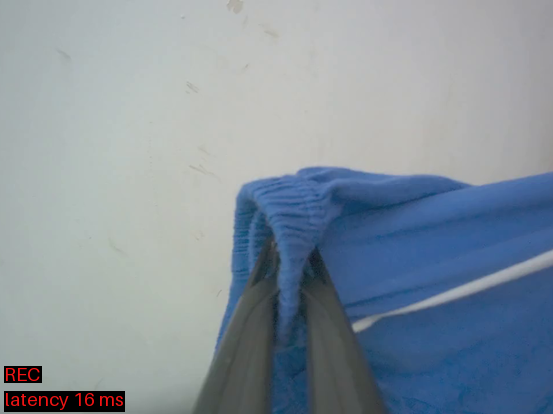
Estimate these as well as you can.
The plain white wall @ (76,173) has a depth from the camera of 13.2 in.
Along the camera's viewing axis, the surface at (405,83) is 15.8 in out.
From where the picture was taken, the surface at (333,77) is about 14.7 in away.
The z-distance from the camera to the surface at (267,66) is 13.7 in.
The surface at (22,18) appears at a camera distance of 10.8 in.
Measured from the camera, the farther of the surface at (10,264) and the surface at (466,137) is the surface at (466,137).
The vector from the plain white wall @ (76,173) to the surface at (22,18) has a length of 6.1 in.
